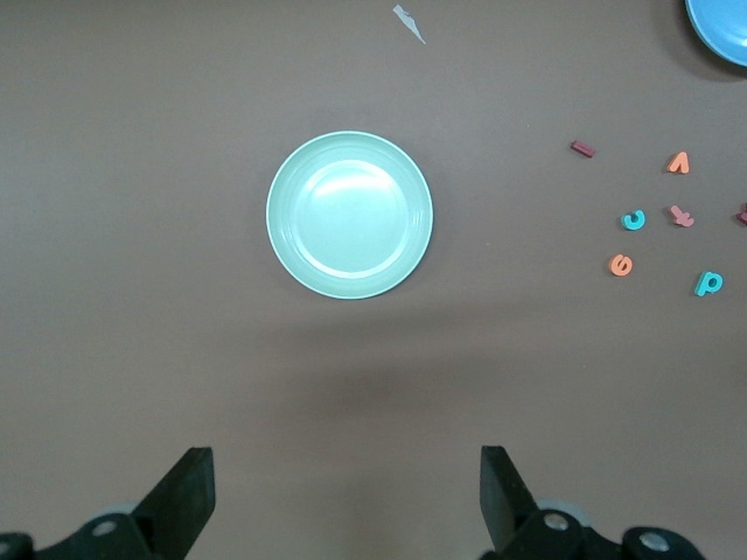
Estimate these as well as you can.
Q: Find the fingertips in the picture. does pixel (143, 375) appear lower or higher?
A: higher
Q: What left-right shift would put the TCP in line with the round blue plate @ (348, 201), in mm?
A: 25mm left
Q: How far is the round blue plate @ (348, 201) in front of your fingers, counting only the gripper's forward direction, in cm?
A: 40.0cm
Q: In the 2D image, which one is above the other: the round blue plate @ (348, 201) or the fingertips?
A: the round blue plate @ (348, 201)
